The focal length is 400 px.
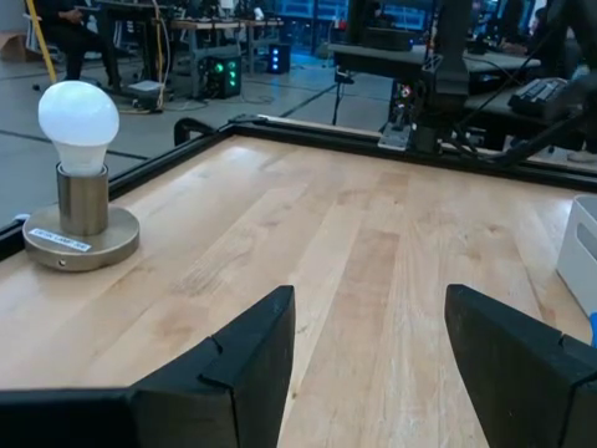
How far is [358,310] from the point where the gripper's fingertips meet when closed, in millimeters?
253

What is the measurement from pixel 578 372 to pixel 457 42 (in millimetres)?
693

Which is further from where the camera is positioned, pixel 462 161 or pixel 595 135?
pixel 462 161

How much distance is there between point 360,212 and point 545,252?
0.231m

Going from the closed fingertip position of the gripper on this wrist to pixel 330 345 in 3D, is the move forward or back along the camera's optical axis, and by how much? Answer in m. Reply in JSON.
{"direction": "forward", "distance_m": 0.206}

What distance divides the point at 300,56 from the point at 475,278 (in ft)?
17.227

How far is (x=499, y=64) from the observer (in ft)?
3.526

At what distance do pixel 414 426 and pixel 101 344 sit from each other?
0.231 meters

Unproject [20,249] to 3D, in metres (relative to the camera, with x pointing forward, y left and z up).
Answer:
(0.409, 0.267, -0.025)

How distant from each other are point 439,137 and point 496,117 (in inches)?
10.97

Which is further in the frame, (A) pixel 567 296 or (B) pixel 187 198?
(B) pixel 187 198

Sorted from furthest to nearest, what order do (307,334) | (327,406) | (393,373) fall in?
1. (307,334)
2. (393,373)
3. (327,406)

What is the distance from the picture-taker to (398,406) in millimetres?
265

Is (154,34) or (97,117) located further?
(154,34)

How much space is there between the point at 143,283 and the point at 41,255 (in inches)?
3.62

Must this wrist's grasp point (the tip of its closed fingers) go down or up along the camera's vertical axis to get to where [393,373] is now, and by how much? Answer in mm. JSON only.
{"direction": "down", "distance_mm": 90}

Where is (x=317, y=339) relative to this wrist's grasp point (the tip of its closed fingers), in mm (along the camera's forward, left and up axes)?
(211, 3, -71)

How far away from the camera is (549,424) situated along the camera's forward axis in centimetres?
6.0

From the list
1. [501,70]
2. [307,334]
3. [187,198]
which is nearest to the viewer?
[307,334]

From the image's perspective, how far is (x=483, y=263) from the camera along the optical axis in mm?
429

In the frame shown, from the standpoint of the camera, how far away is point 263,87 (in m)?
5.080

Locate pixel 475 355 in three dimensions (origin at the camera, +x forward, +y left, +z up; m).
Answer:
(0.084, -0.039, -0.029)

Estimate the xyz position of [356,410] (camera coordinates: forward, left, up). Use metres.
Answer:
(0.261, -0.038, -0.123)

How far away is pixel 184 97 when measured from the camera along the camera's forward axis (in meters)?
4.714

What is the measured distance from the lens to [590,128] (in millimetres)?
353

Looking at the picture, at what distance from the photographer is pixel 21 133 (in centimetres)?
338.7

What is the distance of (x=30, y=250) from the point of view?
37.8cm
